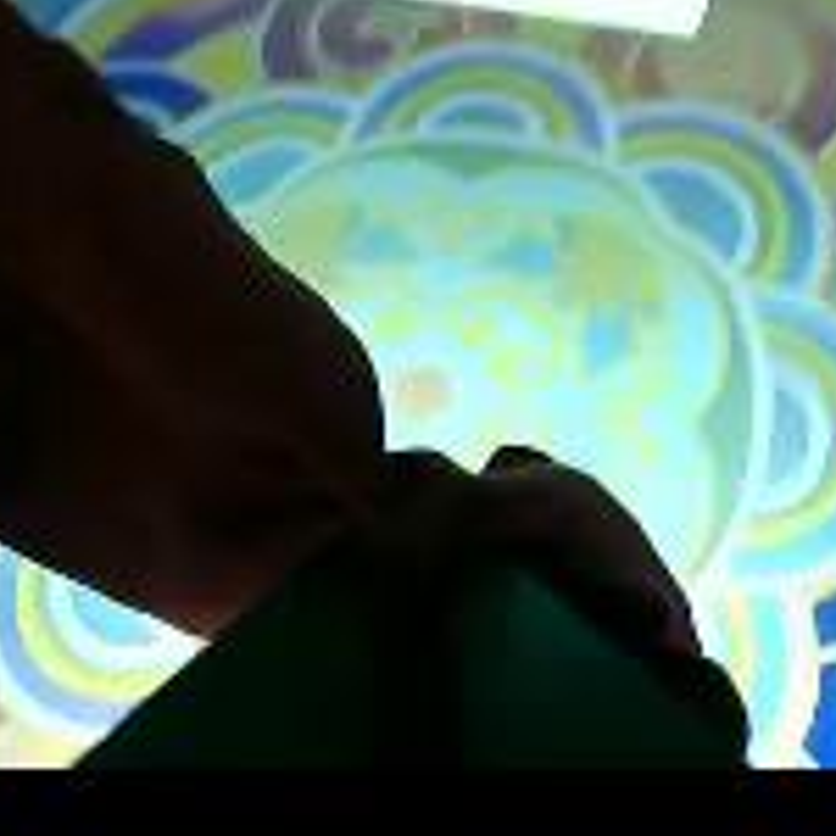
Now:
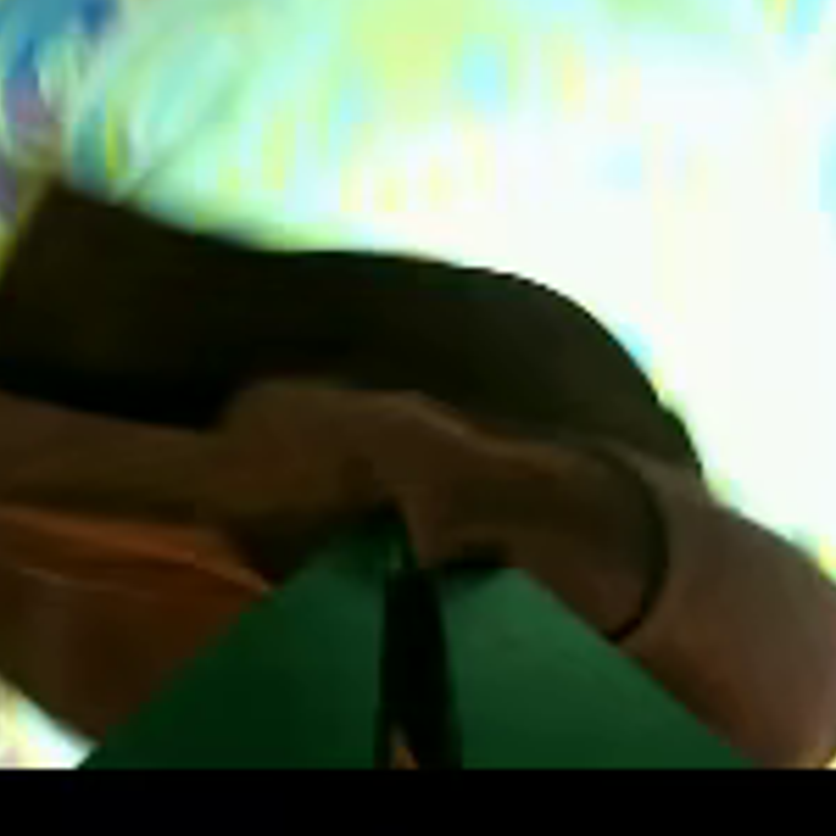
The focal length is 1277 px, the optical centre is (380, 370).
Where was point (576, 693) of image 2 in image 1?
on the gripper
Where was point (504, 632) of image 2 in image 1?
on the gripper
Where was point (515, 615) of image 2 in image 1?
on the gripper
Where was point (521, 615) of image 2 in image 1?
on the gripper
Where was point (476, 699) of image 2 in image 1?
on the gripper
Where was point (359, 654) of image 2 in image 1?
on the gripper
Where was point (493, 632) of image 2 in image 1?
on the gripper
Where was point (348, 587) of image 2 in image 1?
on the gripper
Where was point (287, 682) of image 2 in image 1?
on the gripper
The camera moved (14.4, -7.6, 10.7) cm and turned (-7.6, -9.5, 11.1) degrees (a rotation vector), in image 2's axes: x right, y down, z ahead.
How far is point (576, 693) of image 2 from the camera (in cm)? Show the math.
In image 1: it moves with the camera, so can't triangulate
Depth by eye ≈ 11.3 cm
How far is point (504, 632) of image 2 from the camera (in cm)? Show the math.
In image 1: it moves with the camera, so can't triangulate
Depth by eye ≈ 12.7 cm
